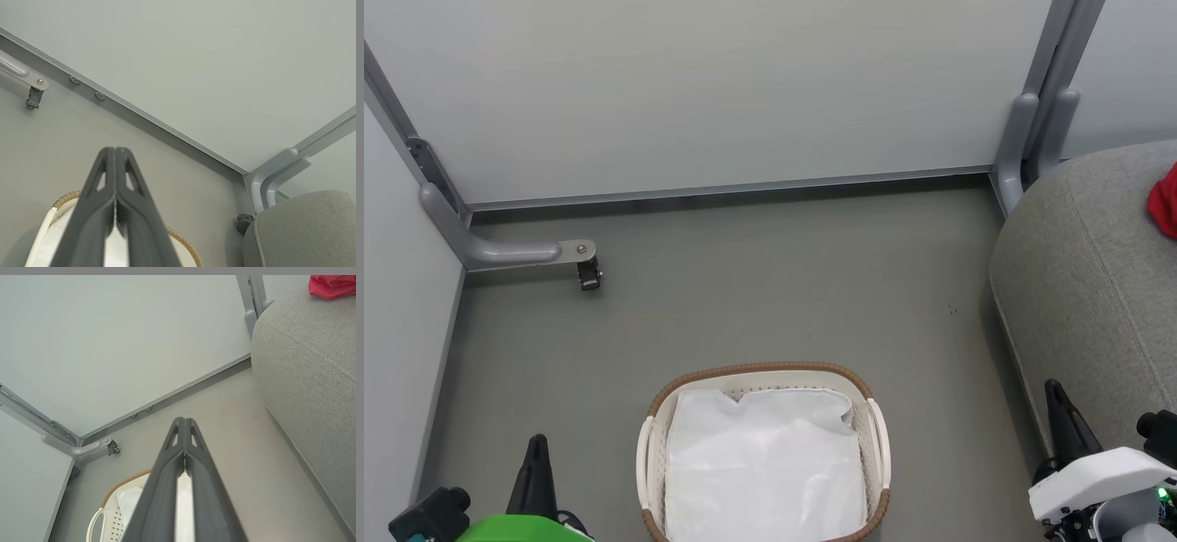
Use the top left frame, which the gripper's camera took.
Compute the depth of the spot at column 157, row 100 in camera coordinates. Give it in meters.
about 0.827 meters
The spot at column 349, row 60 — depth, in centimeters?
about 78.4 centimeters
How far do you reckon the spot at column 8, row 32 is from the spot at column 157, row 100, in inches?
about 18.2 inches
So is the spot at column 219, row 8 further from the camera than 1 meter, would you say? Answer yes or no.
no
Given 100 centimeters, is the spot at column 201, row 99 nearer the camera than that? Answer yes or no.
yes
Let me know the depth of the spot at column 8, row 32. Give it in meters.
about 0.675 meters
